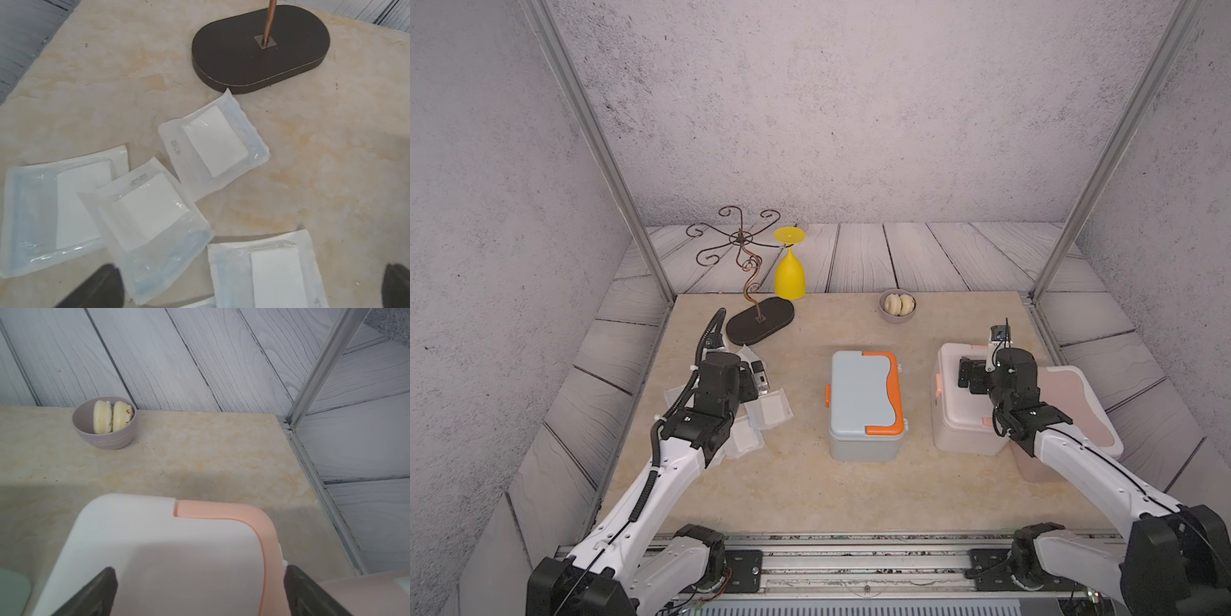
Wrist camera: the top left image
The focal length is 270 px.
**Give the straight-line distance between the gauze located at (x=148, y=212) and the tool tip.
[A] 29.3cm
[B] 19.8cm
[C] 63.6cm
[D] 43.1cm**
[B]

